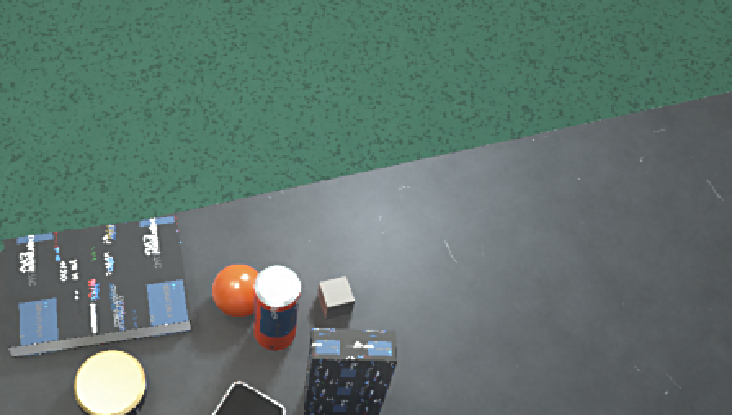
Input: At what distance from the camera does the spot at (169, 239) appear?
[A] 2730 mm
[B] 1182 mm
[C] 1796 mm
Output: [B] 1182 mm
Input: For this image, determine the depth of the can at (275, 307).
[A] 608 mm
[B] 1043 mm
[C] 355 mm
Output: [B] 1043 mm
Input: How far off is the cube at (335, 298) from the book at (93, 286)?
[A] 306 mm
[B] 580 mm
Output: [A] 306 mm
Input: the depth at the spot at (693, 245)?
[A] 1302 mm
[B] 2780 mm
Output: [A] 1302 mm
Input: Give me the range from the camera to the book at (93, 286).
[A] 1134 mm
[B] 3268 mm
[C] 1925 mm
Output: [A] 1134 mm
